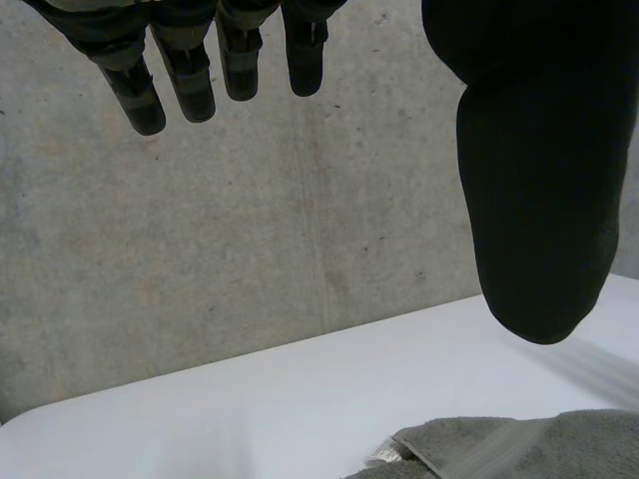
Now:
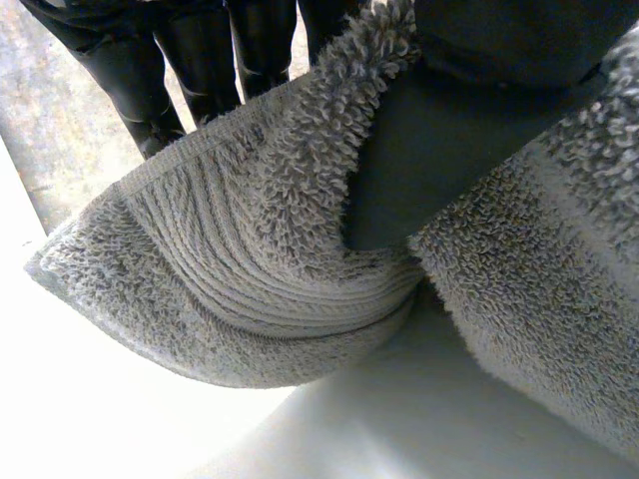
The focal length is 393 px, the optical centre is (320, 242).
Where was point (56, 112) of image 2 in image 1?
[20, 259]
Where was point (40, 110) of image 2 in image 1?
[3, 257]
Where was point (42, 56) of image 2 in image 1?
[13, 206]
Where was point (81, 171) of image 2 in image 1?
[40, 317]
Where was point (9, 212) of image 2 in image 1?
out of view
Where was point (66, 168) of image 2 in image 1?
[23, 314]
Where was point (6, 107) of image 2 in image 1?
out of view
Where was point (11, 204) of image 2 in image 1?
out of view
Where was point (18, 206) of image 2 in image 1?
out of view
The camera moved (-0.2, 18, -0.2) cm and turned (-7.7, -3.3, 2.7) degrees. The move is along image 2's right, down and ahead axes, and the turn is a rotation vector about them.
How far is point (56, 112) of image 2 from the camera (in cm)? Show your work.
In image 1: (20, 259)
Lens distortion: small
With the camera's turn undone = (20, 259) rotated by (7.7, 3.3, -2.7) degrees = (54, 220)
Shift in y = 220 - 112 = 108 px
Pixels from centre = 220 - 242 = -22 px
Depth = (focal length * move down - pixels from centre * move ahead) / shift = (393 * 18 - (-22) * (-0.2)) / 108 = (7074 - 4.4) / 108 = 7069.6 / 108 = 65.5 cm
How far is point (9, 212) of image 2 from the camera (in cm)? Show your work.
In image 1: out of view, so can't triangulate
Depth: about 60.3 cm
